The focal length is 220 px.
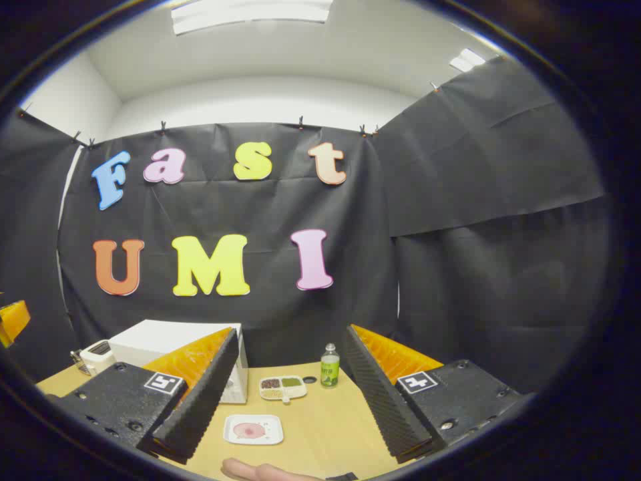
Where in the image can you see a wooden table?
(322,421)

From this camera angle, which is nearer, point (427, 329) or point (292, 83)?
point (427, 329)

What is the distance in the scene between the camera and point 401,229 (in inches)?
38.93

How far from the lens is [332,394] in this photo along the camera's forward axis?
0.531m

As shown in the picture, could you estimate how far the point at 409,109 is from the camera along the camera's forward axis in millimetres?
857

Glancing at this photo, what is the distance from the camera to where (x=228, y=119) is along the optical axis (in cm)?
101.4

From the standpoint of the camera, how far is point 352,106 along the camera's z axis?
1.347 metres

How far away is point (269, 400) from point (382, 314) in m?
0.676

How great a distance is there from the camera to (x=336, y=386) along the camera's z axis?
578 mm

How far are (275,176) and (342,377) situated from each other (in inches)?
40.23

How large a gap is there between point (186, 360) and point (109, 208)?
1.091 metres

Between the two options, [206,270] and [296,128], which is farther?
[296,128]

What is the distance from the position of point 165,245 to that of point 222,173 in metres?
0.463

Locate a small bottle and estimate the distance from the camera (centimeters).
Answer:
(330, 367), 56.3 centimeters

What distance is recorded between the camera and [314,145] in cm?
105.3

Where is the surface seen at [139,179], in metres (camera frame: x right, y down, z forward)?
(-0.848, -0.352, 0.718)

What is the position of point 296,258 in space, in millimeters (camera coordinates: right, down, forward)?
(-105, 87, 924)

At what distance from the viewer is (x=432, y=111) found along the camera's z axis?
73.5 centimetres

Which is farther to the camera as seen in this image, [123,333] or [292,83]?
[292,83]
